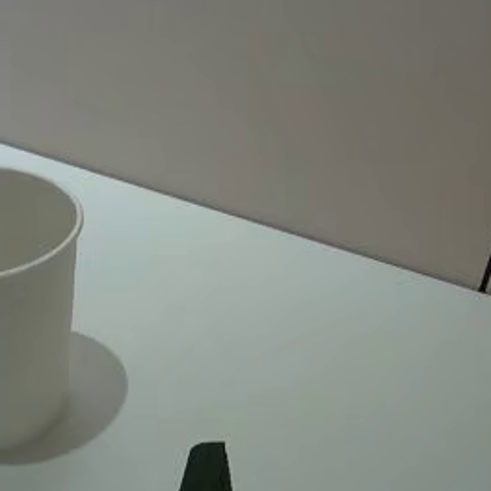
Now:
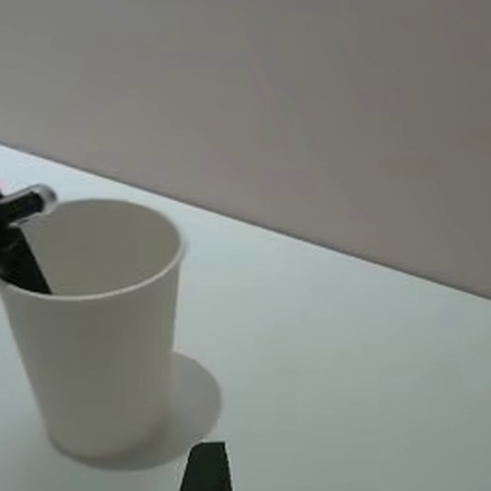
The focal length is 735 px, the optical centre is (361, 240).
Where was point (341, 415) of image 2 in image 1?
[257, 395]
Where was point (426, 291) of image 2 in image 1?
[344, 262]
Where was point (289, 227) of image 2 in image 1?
[198, 196]
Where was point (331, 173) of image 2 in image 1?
[243, 139]
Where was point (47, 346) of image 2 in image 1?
out of view
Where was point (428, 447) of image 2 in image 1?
[349, 425]
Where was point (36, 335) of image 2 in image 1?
out of view
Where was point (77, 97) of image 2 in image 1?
out of view
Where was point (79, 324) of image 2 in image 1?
out of view
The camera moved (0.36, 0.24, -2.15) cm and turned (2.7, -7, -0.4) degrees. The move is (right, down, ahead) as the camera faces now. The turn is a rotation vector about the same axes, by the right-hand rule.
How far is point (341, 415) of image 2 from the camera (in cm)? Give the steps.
Same point in image 1: (257, 395)
Lens distortion: small
Corrected for the turn = (257, 395) rotated by (-2.7, 7, 0.4) degrees = (346, 429)
Shift in y = 429 - 415 = 14 px
Pixels from centre = 429 - 240 = 189 px
Depth = (focal length * move down - pixels from centre * move ahead) / shift = (735 * 0.24 - 189 * (-2.15)) / 14 = (176.4 - (-406.35)) / 14 = 582.75 / 14 = 41.6 cm
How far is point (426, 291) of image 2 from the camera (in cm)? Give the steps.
Same point in image 1: (344, 262)
Lens distortion: small
Corrected for the turn = (344, 262) rotated by (-2.7, 7, 0.4) degrees = (434, 297)
Shift in x = 434 - 426 = 8 px, too small to triangulate
Depth: about 53.4 cm
